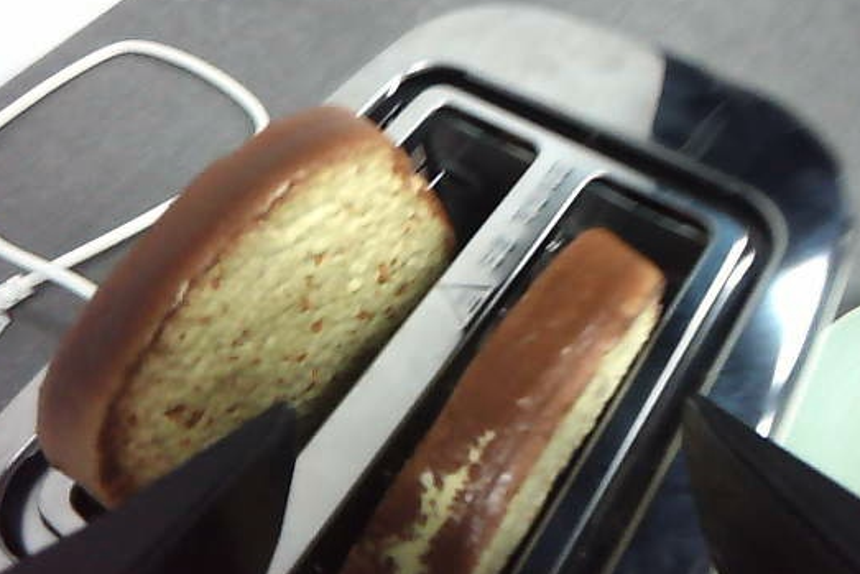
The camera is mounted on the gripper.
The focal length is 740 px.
Operator: gripper needs to line up with the bread at column 291, row 255 — move left or right?
Robot: left
Operator: Looking at the photo, should the gripper move up or down to decrease its distance from the bread at column 291, row 255?
Robot: up
